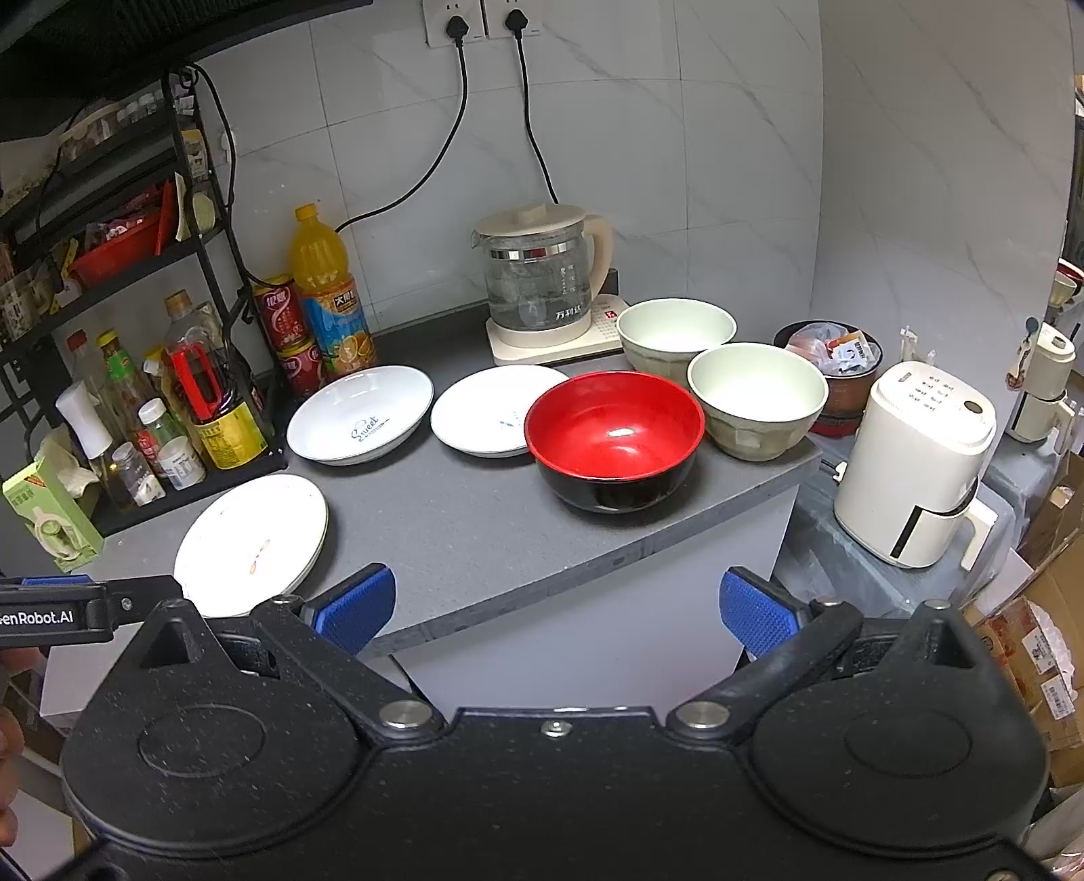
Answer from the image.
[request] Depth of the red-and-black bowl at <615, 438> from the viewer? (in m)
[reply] approx. 0.51 metres
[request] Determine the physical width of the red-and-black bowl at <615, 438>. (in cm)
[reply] approx. 15 centimetres
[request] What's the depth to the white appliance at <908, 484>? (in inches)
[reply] approx. 21 inches
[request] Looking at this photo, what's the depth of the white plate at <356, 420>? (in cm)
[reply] approx. 63 centimetres
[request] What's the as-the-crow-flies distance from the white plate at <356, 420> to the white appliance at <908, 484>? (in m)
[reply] approx. 0.74 metres
